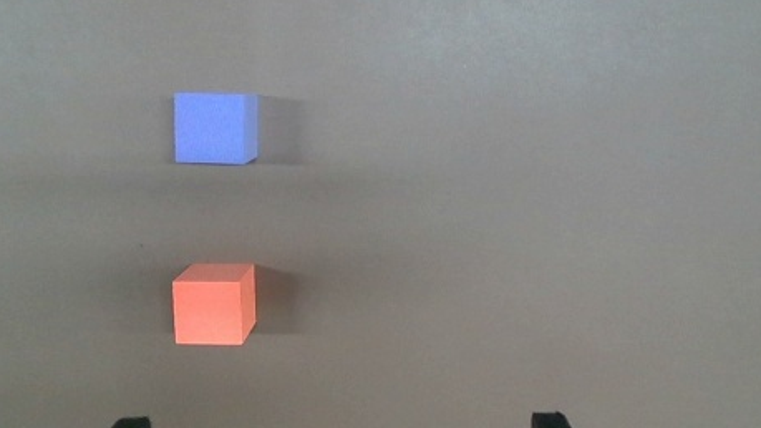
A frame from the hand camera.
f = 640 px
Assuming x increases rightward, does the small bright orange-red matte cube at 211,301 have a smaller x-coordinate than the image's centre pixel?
yes
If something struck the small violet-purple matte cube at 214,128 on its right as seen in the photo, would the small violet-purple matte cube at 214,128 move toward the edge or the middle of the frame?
the edge
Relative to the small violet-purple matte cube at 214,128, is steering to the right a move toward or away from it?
away from
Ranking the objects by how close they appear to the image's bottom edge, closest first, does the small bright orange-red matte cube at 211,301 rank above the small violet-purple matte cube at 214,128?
yes
